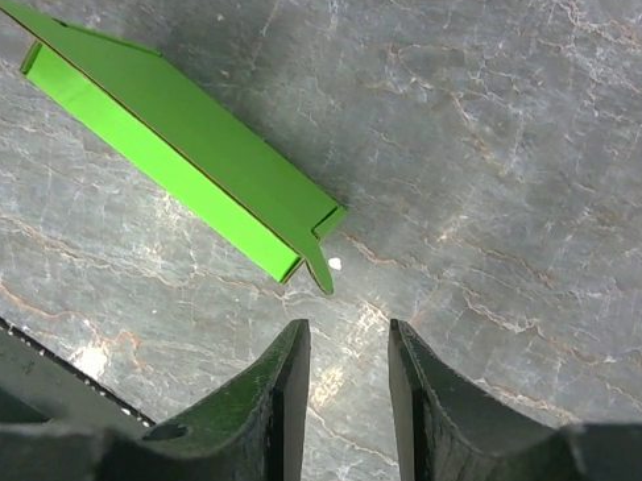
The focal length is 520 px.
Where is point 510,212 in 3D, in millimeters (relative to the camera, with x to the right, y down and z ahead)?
(97, -14, 258)

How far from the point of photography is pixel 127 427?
0.318 meters

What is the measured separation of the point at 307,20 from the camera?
257 millimetres

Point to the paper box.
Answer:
(179, 137)

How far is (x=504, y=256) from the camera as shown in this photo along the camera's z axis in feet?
0.863

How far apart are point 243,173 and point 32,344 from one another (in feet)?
0.667

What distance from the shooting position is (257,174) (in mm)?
220

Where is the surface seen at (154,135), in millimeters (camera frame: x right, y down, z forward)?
(-58, -36, 185)

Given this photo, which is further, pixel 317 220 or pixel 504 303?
pixel 504 303

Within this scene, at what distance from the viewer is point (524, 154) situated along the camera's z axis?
0.826ft

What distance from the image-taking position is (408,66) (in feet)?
0.830

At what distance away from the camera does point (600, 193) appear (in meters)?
0.249

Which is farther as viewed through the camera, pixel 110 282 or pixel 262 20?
pixel 110 282

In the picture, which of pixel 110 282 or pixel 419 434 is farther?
pixel 110 282

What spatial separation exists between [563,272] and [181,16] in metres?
0.233

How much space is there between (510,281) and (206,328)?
0.563 feet

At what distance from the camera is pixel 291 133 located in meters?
0.269

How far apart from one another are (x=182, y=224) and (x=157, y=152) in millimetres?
101
